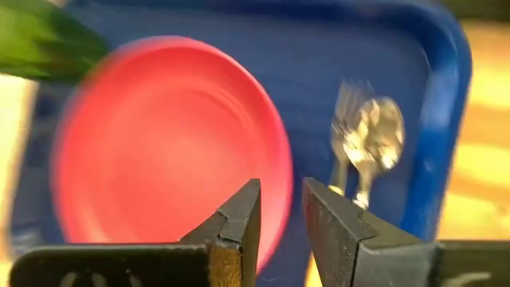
Query: What is the current distance between the fingertips and the fork at column 356, row 92?
[1] 33.4 centimeters [2] 72.1 centimeters [3] 7.2 centimeters [4] 15.5 centimeters
Result: [4] 15.5 centimeters
Query: how far left or right do the fingers have to go to be in line with the spoon at column 374, row 140
[1] right by 8.6 centimeters [2] left by 8.6 centimeters
Result: [1] right by 8.6 centimeters
